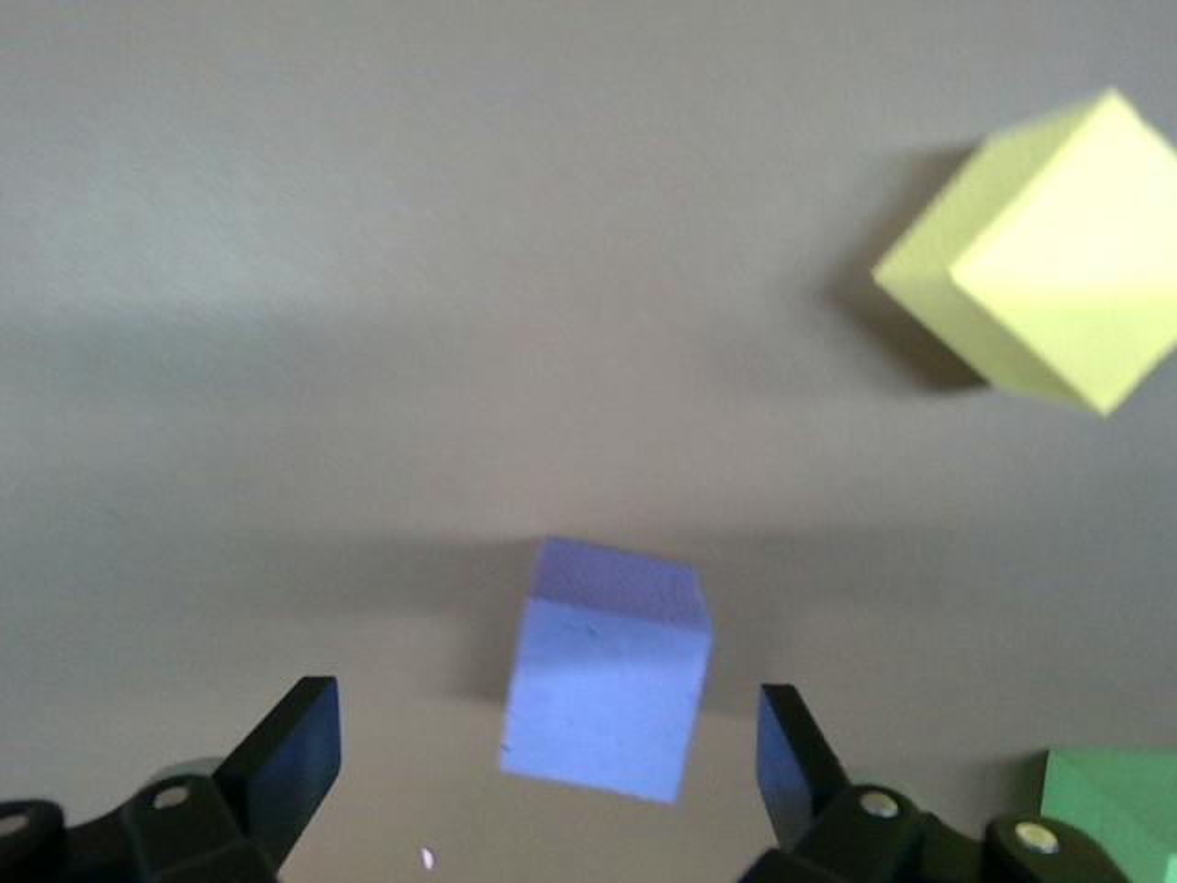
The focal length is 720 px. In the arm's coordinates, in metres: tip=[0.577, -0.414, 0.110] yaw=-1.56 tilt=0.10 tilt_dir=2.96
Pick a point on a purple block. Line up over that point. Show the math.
Purple block: at (615, 635)
Spot straight below the gripper: (564, 615)
Gap right in the picture ≈ 0.015 m
Gap up in the picture ≈ -0.006 m
Picture right, in the arm's axes = (cos(yaw), sin(yaw)) = (cos(-1.56), sin(-1.56)) = (0.011, -1.000)
Picture up, in the arm's axes = (-sin(yaw), cos(yaw)) = (1.000, 0.011)
Move = gap right · picture right + gap up · picture up = 0.015 · (0.011, -1.000) + (-0.006) · (1.000, 0.011) = (-0.006, -0.015) m
Goal = tip + move = (0.577, -0.414) + (-0.006, -0.015) = (0.571, -0.429) m
Length of the move = √((-0.006)² + (-0.015)²) = 0.016 m
Lined up to begin with (within 0.02 m)? 0.016 < 0.02, so yes
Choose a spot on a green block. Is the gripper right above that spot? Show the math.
Green block: at (1117, 795)
Spot straight below the gripper: (564, 615)
Gap right in the picture ≈ 0.201 m
Gap up in the picture ≈ -0.086 m
Picture right, in the arm's axes = (cos(yaw), sin(yaw)) = (cos(-1.56), sin(-1.56)) = (0.011, -1.000)
Picture up, in the arm's axes = (-sin(yaw), cos(yaw)) = (1.000, 0.011)
Move = gap right · picture right + gap up · picture up = 0.201 · (0.011, -1.000) + (-0.086) · (1.000, 0.011) = (-0.084, -0.202) m
Goal = tip + move = (0.577, -0.414) + (-0.084, -0.202) = (0.493, -0.616) m
Length of the move = √((-0.084)² + (-0.202)²) = 0.219 m
Lined up (within 0.02 m)? 0.219 ≥ 0.02, so no
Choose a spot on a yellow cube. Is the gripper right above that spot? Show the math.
Yellow cube: at (1039, 262)
Spot straight below the gripper: (564, 615)
Gap right in the picture ≈ 0.130 m
Gap up in the picture ≈ 0.104 m
Picture right, in the arm's axes = (cos(yaw), sin(yaw)) = (cos(-1.56), sin(-1.56)) = (0.011, -1.000)
Picture up, in the arm's axes = (-sin(yaw), cos(yaw)) = (1.000, 0.011)
Move = gap right · picture right + gap up · picture up = 0.130 · (0.011, -1.000) + 0.104 · (1.000, 0.011) = (0.105, -0.129) m
Goal = tip + move = (0.577, -0.414) + (0.105, -0.129) = (0.682, -0.543) m
Length of the move = √(0.105² + (-0.129)²) = 0.166 m
Lined up (within 0.02 m)? 0.166 ≥ 0.02, so no
